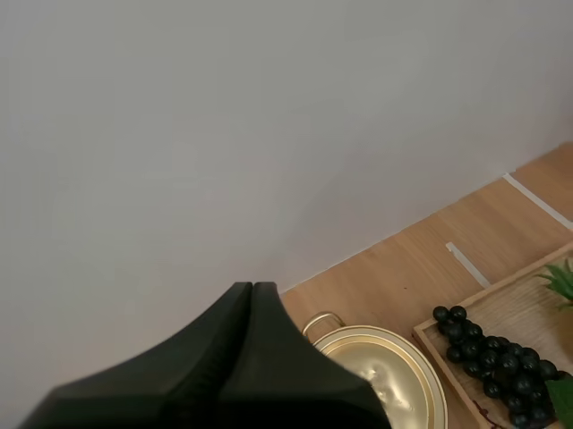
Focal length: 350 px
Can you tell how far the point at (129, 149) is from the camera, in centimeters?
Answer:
about 27.6 cm
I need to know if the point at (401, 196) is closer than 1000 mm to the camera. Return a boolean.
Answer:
true
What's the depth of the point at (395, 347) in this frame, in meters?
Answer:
about 0.408 m
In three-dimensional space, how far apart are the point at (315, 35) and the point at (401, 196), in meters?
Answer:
about 0.295 m
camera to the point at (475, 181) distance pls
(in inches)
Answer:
about 22.6 in
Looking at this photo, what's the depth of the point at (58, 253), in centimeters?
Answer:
about 31.7 cm
